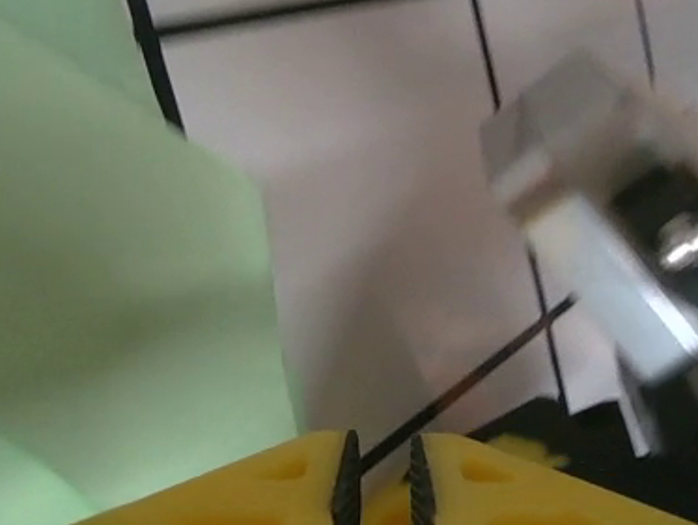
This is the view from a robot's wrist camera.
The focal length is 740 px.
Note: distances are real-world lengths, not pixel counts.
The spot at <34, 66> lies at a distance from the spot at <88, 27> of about 1.2 cm.
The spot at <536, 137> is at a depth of 10.1 cm.
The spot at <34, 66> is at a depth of 11.9 cm.
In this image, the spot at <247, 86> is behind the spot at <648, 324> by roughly 5.1 cm.
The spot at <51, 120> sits 12.1 cm from the camera.
